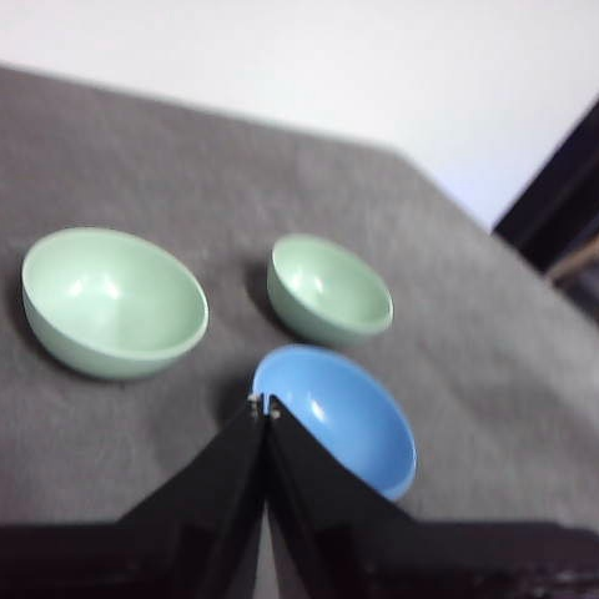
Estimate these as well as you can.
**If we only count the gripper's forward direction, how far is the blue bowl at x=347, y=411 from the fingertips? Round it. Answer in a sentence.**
The along-axis distance from the fingertips to the blue bowl at x=347, y=411 works out to 30 cm.

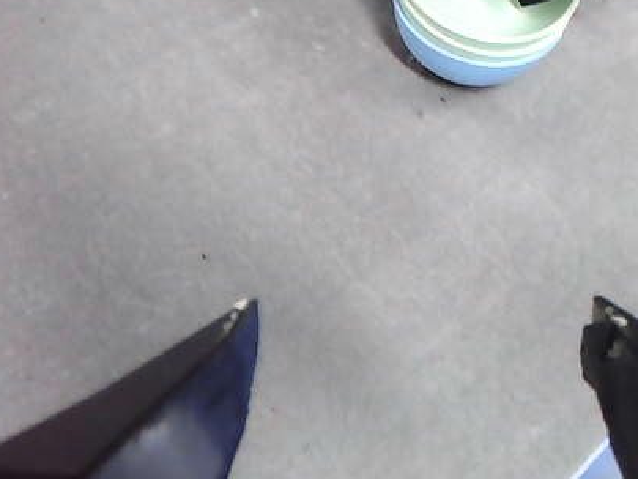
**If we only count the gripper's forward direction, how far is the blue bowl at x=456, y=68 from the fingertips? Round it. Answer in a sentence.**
The along-axis distance from the fingertips to the blue bowl at x=456, y=68 works out to 42 cm.

